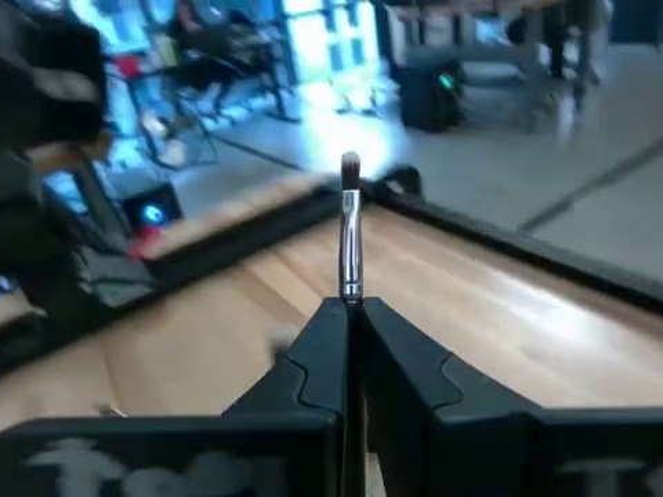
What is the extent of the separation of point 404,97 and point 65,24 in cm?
359.8

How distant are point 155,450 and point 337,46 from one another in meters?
4.973

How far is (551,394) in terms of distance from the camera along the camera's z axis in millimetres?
293

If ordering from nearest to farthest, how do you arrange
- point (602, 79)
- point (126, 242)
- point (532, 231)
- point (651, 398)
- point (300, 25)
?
point (651, 398) → point (126, 242) → point (532, 231) → point (602, 79) → point (300, 25)

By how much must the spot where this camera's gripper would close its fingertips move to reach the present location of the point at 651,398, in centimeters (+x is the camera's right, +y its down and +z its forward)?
(18.9, 7.5, 16.9)

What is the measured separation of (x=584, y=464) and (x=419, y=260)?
1.390 feet

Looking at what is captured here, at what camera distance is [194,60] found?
12.894ft

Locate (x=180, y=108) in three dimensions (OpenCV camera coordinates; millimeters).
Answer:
(-1395, -1292, 4062)

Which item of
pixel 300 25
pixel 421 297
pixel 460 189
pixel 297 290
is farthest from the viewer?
pixel 300 25

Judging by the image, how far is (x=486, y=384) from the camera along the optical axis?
0.066 metres

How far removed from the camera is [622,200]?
2125 millimetres

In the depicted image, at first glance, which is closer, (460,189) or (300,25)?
(460,189)

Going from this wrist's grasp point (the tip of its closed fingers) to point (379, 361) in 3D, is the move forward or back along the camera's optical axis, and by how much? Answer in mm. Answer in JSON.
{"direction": "back", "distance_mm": 23}

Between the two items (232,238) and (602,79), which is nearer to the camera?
(232,238)

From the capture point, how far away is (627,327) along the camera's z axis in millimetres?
331

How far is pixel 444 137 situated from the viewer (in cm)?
336.9

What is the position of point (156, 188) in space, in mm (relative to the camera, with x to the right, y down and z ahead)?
(-797, -274, 2011)

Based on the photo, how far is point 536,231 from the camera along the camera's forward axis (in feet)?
6.678

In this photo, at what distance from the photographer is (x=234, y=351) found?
0.380m

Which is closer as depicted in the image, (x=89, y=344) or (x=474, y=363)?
(x=474, y=363)

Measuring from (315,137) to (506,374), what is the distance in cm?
376.9

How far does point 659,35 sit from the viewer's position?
385.2 cm

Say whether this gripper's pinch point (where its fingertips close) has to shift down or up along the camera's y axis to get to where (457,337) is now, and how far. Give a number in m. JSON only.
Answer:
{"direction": "down", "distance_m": 0.052}

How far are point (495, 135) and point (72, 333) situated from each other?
127.43 inches

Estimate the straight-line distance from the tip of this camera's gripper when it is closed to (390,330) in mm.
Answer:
23

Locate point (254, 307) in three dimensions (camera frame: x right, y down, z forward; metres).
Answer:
(-0.074, 0.057, 0.431)

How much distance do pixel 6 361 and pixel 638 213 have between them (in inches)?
91.64
